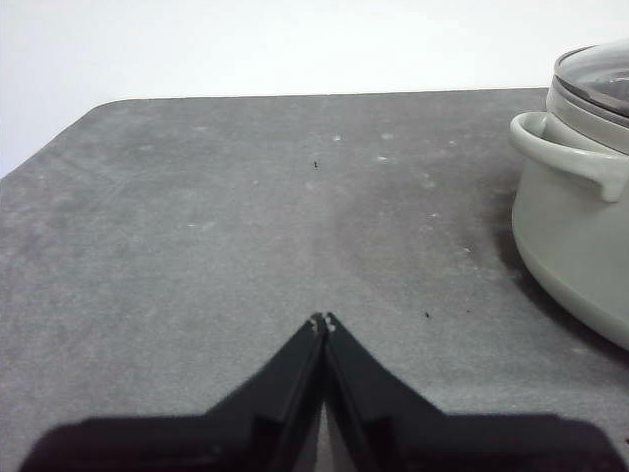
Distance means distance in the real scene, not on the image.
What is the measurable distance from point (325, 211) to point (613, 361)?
249mm

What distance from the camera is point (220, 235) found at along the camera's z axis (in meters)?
0.392

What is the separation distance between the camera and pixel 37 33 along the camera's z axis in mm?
681

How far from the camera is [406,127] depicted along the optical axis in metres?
0.608

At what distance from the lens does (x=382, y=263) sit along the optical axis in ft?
1.158

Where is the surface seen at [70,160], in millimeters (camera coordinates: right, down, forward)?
(-285, -88, 540)

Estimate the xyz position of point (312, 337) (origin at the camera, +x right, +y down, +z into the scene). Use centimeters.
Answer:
(0.0, 2.5, 11.3)

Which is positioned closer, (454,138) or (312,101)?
(454,138)

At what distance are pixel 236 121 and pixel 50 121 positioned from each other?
0.337 meters

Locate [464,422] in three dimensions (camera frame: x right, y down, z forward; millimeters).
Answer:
(18, 23, 56)

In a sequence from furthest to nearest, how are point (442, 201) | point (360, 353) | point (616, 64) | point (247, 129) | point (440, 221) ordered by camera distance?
1. point (247, 129)
2. point (442, 201)
3. point (440, 221)
4. point (616, 64)
5. point (360, 353)

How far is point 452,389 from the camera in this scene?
0.830 ft

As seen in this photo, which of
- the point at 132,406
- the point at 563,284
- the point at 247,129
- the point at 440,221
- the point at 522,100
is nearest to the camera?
the point at 132,406

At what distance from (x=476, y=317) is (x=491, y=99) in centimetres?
51.0

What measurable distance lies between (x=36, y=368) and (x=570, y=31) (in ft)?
2.720

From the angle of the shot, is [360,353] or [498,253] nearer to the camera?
[360,353]

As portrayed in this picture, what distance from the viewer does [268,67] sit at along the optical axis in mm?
722

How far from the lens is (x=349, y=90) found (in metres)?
0.750

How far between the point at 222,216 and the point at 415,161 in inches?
9.10

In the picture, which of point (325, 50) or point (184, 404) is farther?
point (325, 50)

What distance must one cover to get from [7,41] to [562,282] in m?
0.800

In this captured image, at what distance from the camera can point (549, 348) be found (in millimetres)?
276

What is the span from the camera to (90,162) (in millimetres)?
532
